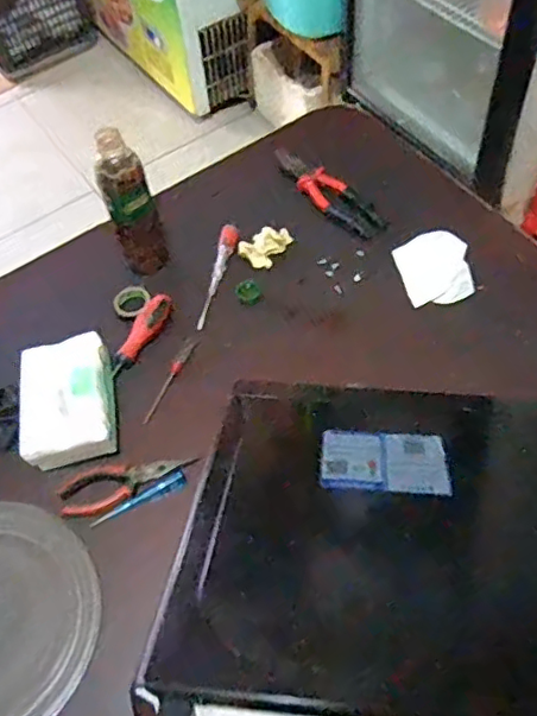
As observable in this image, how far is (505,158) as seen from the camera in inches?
61.17

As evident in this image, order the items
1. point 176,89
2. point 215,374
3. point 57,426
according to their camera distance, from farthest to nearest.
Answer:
point 176,89 → point 215,374 → point 57,426

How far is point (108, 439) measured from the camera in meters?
0.760

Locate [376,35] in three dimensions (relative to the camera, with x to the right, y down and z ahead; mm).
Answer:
(274, -823, 1667)

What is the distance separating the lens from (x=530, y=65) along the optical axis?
1369 millimetres

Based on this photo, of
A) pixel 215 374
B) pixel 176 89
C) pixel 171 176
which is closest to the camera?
pixel 215 374

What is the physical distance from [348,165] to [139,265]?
0.351 metres

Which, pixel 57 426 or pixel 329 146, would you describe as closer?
pixel 57 426

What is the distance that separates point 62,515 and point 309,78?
175.2 cm

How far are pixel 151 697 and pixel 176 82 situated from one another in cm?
218.9

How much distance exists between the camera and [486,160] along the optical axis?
1567 millimetres

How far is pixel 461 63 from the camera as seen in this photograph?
4.971 feet

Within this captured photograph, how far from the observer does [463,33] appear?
146.7 centimetres

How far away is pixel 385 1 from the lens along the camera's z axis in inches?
63.01

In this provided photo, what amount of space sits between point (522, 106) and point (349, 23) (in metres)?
0.528

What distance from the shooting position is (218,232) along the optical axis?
94.9 cm

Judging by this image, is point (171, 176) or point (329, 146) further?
point (171, 176)

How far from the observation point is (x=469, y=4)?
1.403 m

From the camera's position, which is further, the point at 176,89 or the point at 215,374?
the point at 176,89

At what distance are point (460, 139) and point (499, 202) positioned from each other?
0.607ft

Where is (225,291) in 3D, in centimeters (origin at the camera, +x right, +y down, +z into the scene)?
(-5.8, -9.0, 89.9)

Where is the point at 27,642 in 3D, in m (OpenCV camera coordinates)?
(-0.239, 0.284, 0.673)

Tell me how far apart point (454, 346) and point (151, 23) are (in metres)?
1.749
